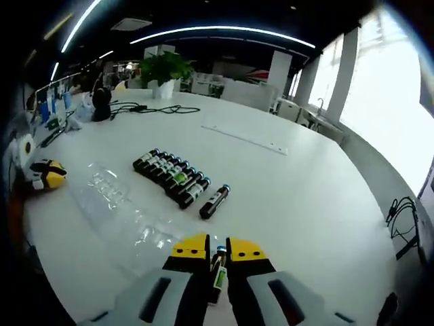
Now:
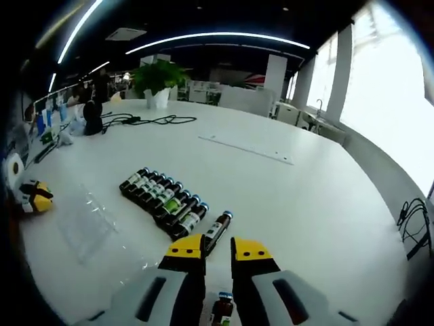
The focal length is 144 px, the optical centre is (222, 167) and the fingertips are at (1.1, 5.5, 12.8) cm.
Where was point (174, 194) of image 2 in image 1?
[182, 170]
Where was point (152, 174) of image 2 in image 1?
[162, 154]
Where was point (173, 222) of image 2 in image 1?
[181, 191]
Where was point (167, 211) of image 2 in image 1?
[176, 182]
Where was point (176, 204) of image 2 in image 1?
[184, 177]
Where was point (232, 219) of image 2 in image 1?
[230, 192]
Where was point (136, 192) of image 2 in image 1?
[148, 168]
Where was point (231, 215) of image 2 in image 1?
[229, 188]
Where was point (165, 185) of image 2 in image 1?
[174, 163]
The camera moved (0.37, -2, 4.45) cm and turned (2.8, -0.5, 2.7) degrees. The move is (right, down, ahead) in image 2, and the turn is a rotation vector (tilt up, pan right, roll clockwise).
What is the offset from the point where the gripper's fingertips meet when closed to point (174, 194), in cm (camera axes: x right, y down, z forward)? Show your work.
Match in image 1: (182, 170)
Lens distortion: too large to triangulate
Depth by eye ≈ 20.9 cm
Right of the camera ≈ -7.4 cm
Down from the camera ≈ 4.2 cm
From the fingertips = (right, down, depth) - fingertips = (-7.4, 4.2, 20.9) - (1.1, 5.5, 12.8) = (-8.5, -1.3, 8.1) cm
Between the fingers? no
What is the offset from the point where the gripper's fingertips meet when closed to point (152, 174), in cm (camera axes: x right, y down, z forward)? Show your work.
Match in image 1: (162, 154)
Lens distortion: too large to triangulate
Depth by eye ≈ 23.6 cm
Right of the camera ≈ -12.7 cm
Down from the camera ≈ 1.3 cm
From the fingertips = (right, down, depth) - fingertips = (-12.7, 1.3, 23.6) - (1.1, 5.5, 12.8) = (-13.8, -4.2, 10.8) cm
Between the fingers? no
